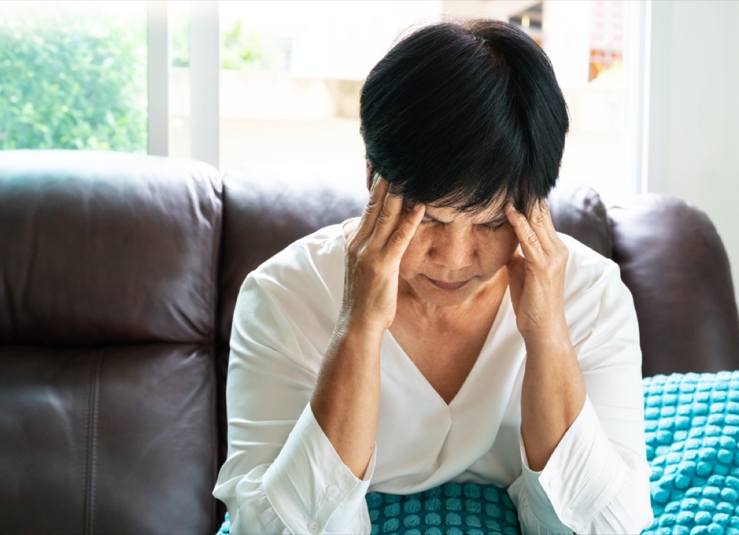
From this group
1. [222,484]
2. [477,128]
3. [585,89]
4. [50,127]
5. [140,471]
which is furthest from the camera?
[585,89]

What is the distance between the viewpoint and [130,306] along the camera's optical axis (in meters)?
1.68

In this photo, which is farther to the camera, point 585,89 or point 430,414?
point 585,89

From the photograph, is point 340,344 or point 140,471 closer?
point 340,344

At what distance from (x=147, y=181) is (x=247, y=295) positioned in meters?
0.58

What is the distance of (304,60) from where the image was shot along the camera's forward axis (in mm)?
2340

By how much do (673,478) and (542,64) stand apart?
0.76 meters

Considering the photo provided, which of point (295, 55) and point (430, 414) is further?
point (295, 55)

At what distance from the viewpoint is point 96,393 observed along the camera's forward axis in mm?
1636

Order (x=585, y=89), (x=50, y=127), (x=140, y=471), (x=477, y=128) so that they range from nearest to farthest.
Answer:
1. (x=477, y=128)
2. (x=140, y=471)
3. (x=50, y=127)
4. (x=585, y=89)

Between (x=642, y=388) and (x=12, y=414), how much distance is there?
4.08 feet

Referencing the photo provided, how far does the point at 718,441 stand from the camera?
133 centimetres

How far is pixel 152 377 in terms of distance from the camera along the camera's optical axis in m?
1.67

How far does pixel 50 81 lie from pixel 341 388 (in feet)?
4.88

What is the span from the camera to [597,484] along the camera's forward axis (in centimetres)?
114

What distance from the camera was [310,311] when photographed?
1.30m

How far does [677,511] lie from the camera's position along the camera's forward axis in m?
1.30

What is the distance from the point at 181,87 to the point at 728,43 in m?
1.61

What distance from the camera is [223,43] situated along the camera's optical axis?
2293 mm

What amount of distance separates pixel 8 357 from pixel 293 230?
0.67 metres

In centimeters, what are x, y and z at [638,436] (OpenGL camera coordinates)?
(43, -27, -123)

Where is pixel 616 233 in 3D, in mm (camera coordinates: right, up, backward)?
(611, 85, -1895)

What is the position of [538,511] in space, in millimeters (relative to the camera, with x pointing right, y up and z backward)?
(266, -383, -1204)
